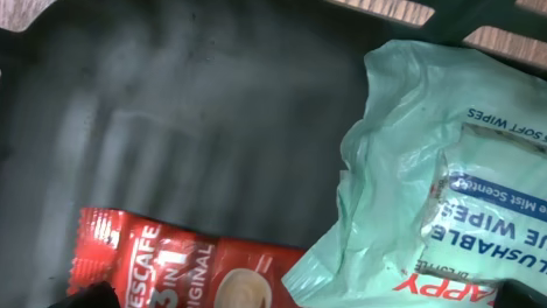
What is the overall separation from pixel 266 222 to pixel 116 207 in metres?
0.049

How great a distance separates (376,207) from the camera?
97 mm

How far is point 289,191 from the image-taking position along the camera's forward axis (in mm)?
120

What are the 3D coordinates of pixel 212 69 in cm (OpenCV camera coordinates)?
(-1.8, -2.6, 11.9)

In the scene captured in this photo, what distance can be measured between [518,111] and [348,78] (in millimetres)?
48

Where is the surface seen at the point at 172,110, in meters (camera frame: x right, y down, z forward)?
(-0.031, -0.014, 0.122)

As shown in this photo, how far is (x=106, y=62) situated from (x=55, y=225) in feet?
0.184

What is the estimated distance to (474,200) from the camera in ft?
0.293

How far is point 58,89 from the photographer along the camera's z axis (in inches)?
4.83

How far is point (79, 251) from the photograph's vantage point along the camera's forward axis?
127 mm

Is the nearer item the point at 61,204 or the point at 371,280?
the point at 371,280

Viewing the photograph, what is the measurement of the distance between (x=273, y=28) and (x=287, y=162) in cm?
4.1

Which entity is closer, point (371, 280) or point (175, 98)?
point (371, 280)

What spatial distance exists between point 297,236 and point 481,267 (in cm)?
5.4

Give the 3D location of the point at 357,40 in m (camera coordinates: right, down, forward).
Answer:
(0.025, -0.034, 0.111)

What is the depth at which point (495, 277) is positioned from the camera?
0.297ft

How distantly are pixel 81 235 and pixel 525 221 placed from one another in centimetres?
13.2

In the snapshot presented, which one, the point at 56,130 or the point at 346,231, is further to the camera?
the point at 56,130

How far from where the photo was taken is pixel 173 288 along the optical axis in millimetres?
121

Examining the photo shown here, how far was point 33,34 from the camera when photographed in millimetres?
115

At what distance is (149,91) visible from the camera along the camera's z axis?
0.401 ft
